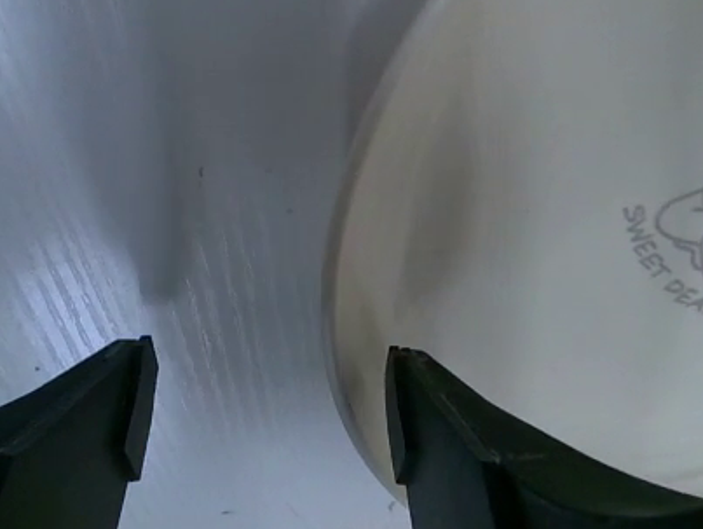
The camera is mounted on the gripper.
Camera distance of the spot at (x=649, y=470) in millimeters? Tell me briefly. Maybe 216 mm.
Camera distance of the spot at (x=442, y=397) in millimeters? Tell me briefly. Maybe 110 mm.
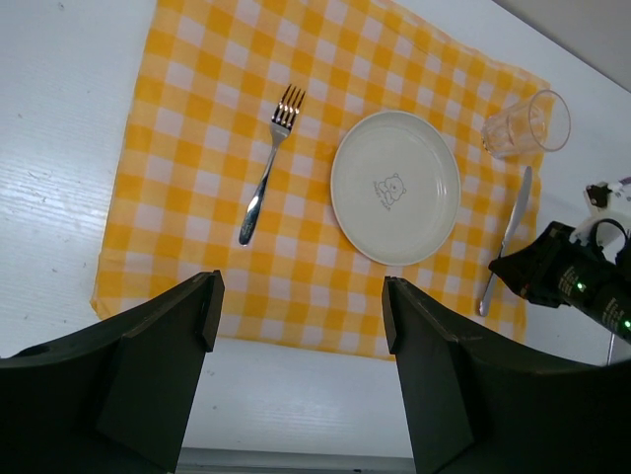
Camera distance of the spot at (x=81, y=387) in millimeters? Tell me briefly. Maybe 67 mm.
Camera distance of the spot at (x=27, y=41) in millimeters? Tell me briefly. Maybe 364 mm.
